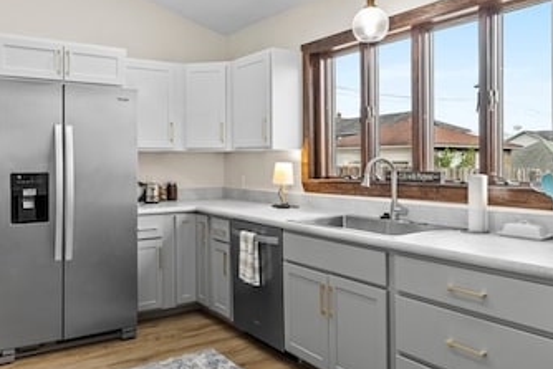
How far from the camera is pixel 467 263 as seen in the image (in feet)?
7.11

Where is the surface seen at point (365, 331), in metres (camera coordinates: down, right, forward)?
(0.73, 0.43, 2.65)

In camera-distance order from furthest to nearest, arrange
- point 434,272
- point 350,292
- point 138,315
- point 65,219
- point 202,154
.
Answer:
point 202,154
point 138,315
point 65,219
point 350,292
point 434,272

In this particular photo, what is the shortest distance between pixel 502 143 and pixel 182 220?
7.73ft

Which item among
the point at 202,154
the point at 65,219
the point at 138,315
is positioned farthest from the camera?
the point at 202,154

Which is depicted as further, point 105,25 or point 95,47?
point 105,25

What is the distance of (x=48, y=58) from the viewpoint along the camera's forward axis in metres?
3.35

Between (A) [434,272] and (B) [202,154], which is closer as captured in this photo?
(A) [434,272]

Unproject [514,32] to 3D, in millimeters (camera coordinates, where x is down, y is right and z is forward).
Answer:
(-833, 1280, 2881)

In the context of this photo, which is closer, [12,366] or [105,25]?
[12,366]

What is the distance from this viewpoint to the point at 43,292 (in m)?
3.29

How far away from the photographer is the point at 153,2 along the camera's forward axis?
180 inches

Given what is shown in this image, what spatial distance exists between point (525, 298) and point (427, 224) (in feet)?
3.81

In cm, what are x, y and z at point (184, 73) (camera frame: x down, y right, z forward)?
(-98, -82, 445)

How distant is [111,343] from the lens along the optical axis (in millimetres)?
3563

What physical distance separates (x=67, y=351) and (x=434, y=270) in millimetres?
2468

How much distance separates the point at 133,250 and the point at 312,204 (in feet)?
4.54

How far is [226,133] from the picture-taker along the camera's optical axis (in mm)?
4395

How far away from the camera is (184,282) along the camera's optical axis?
13.5ft

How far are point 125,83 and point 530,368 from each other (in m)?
3.10

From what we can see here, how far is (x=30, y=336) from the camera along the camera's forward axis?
10.7 ft

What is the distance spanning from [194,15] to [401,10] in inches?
83.9

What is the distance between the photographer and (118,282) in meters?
3.58
